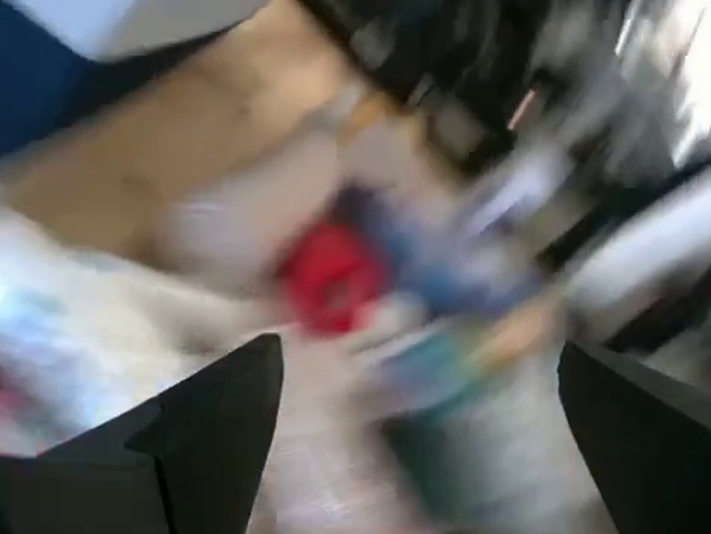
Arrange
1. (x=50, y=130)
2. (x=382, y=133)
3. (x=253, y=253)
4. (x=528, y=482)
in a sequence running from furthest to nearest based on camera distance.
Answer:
(x=382, y=133), (x=528, y=482), (x=253, y=253), (x=50, y=130)

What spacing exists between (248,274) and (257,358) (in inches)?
5.59

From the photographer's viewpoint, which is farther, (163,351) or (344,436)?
(344,436)

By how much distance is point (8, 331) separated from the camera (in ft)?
0.452

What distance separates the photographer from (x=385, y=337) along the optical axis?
1.044 feet

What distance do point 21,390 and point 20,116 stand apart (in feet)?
0.291

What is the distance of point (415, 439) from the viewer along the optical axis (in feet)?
0.916

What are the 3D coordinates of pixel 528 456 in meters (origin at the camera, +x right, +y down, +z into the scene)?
(0.113, 0.124, 0.310)

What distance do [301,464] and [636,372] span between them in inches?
6.74

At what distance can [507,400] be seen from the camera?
1.073 ft

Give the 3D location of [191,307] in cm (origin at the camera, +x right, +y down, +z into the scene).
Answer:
(-7.0, 1.7, 21.1)

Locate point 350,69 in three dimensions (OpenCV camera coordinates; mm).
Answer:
(-4, -217, 537)

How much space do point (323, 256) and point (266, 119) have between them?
15.9 cm

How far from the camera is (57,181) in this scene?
204mm

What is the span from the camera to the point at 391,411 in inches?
11.19

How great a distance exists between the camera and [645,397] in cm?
7.4

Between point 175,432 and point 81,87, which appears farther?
point 81,87

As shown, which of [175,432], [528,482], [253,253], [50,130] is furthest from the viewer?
[528,482]

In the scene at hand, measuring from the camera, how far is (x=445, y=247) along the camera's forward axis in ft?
1.302

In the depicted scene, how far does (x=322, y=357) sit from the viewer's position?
0.266 meters

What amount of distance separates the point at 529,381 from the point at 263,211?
0.253m

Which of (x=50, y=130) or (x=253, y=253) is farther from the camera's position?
(x=253, y=253)
